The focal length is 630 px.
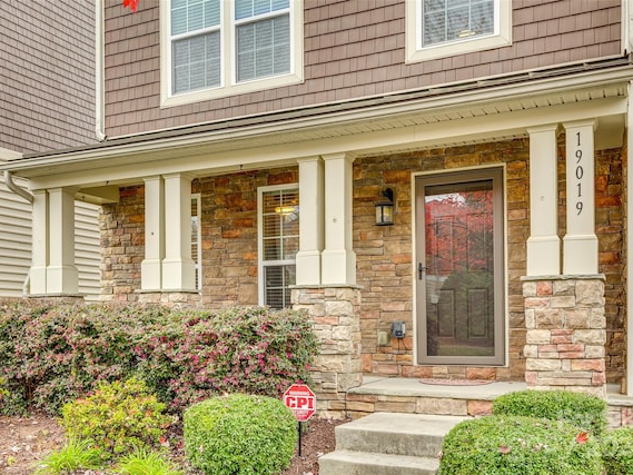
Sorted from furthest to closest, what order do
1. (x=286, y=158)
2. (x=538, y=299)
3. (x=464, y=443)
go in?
(x=286, y=158)
(x=538, y=299)
(x=464, y=443)

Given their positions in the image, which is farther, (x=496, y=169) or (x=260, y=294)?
(x=260, y=294)

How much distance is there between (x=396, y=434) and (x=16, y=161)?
563 centimetres

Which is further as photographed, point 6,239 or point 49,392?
point 6,239

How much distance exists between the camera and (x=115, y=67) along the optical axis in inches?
326

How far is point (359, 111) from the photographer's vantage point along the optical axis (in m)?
5.72

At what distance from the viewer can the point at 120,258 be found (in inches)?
331

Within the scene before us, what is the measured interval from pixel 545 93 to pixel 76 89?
8.37 meters

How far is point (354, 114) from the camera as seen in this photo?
575 centimetres

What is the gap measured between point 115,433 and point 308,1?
501 cm

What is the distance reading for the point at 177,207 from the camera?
6889 millimetres

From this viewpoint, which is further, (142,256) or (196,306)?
(142,256)

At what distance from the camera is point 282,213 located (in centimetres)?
764

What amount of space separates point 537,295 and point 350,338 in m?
1.73

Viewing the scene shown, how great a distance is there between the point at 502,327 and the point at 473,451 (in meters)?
2.99

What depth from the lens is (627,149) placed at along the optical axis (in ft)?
17.9

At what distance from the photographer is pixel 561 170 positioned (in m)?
6.22

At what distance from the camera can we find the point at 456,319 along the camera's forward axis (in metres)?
6.50

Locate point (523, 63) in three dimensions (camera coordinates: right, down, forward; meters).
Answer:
(2.02, -1.70, 6.15)

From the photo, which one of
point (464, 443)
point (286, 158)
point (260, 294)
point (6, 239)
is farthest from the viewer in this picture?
point (6, 239)

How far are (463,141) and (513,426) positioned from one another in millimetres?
3098

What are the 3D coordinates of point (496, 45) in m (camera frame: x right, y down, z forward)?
(1.80, -1.92, 6.26)

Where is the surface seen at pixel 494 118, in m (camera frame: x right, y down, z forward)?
(1.56, -1.05, 5.52)
